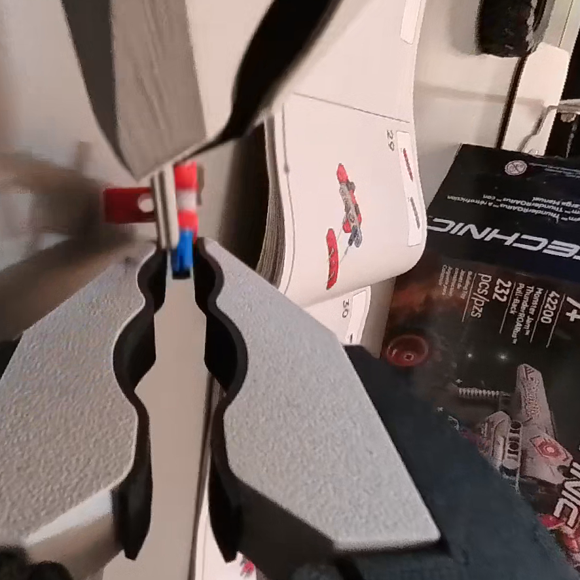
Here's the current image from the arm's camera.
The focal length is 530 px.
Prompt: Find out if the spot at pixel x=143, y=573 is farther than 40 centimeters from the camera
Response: No.

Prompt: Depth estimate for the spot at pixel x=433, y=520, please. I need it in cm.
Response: 7.1 centimeters.

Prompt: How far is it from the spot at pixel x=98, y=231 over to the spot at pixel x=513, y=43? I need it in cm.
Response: 29.6 centimeters.

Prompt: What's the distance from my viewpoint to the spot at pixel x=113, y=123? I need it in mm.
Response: 69 millimeters.

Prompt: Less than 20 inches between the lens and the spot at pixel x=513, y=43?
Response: Yes.

